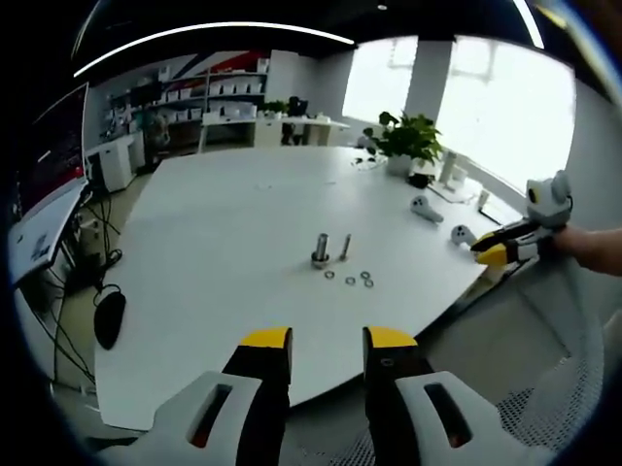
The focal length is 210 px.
[request] What depth would a depth sensor at the camera report for the surface at <253, 310>? Reply in plain English.
[reply] The distance between the lens and the surface at <253, 310> is 29.4 centimeters.
[request] Would you say the surface at <240, 227> or the surface at <359, 298> is farther from the camera? Reply in plain English.
[reply] Comparing how far the surface at <240, 227> and the surface at <359, 298> are from the camera, the farther is the surface at <240, 227>.
[request] Who is nearer to the camera, the surface at <213, 96> or the surface at <340, 368>? Reply in plain English.
[reply] Looking at the surface at <213, 96> and the surface at <340, 368>, what sits nearer the lens is the surface at <340, 368>.
[request] Quick one: depth of the surface at <387, 77>? Reply in plain English.
[reply] The surface at <387, 77> sits 262.3 centimeters from the camera.
[request] Between the surface at <240, 227> and the surface at <155, 246>, how far is it? Reply in plain English.
[reply] The straight-line distance between the surface at <155, 246> and the surface at <240, 227> is 21.9 centimeters.
